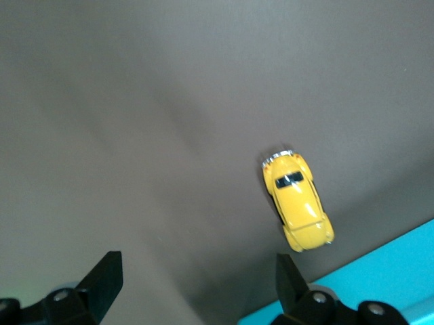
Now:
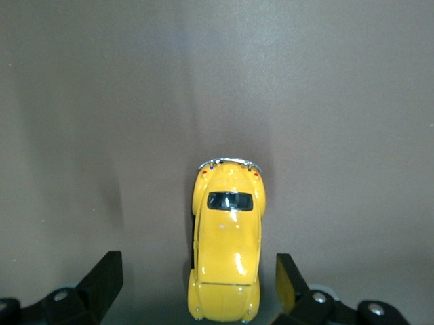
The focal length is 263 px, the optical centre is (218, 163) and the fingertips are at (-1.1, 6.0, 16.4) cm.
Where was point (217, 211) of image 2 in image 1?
[284, 188]
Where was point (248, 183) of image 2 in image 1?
[295, 164]
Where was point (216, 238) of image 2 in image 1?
[290, 203]
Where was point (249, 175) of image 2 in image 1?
[294, 158]
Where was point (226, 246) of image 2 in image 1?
[298, 205]
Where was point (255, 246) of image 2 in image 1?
[315, 198]
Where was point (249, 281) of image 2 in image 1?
[320, 218]
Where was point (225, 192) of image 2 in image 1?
[284, 175]
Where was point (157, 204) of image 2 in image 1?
[246, 197]
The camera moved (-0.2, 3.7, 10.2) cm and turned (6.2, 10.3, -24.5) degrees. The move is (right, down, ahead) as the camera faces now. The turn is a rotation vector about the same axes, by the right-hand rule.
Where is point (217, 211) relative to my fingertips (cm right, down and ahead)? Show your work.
In image 1: (284, 188)
Lens distortion: small, but there's too little parallax to triangulate reliably
Depth by eye ≈ 15.1 cm
Right of the camera = (x - centre x) × depth / focal length = (217 - 218) × 15.1 / 263 = -0.1 cm
Down from the camera = (y - centre y) × depth / focal length = (211 - 163) × 15.1 / 263 = 2.8 cm
Offset = (right, down, depth) - fingertips = (-0.1, 2.8, 15.1) - (-1.1, 6.0, 16.4) = (1.0, -3.2, -1.3) cm
Between the fingers? no
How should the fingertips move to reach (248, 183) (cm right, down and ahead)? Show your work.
In image 1: (295, 164)
Lens distortion: small
Without the rotation = (295, 164) rotated by (-6.2, -10.3, 24.5) degrees = (235, 213)
Shift in y = 213 - 183 = 30 px
Pixels from centre = 213 - 163 = 50 px
Depth = (focal length × move down - pixels from centre × move ahead) / shift = (263 × 3.7 - 50 × 10.2) / 30 = (973.1 - 510) / 30 = 463.1 / 30 = 15.4 cm
Right of the camera = (x - centre x) × depth / focal length = (248 - 218) × 15.4 / 263 = 1.8 cm
Down from the camera = (y - centre y) × depth / focal length = (183 - 163) × 15.4 / 263 = 1.2 cm
Offset = (right, down, depth) - fingertips = (1.8, 1.2, 15.4) - (-1.1, 6.0, 16.4) = (2.9, -4.8, -1.0) cm
Between the fingers? no
